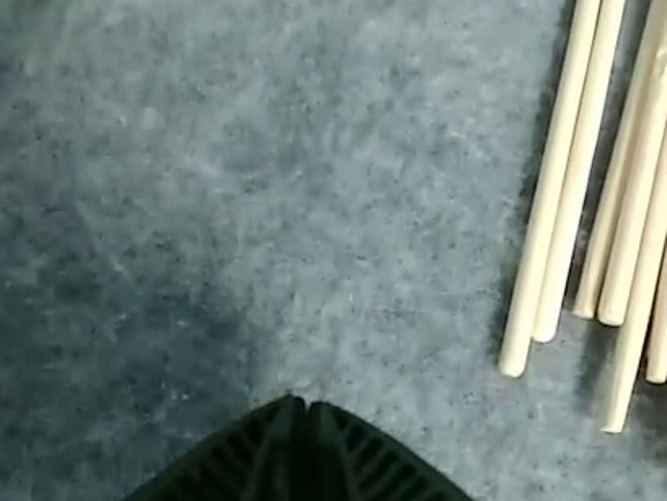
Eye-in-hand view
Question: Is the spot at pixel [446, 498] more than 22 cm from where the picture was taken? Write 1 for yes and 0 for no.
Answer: 0

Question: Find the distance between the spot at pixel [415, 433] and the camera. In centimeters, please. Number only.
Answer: 15.4

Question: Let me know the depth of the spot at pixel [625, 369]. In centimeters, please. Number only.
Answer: 15.4

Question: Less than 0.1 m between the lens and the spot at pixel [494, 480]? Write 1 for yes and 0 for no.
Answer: 0

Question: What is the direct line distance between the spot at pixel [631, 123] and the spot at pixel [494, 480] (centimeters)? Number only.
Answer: 8.8

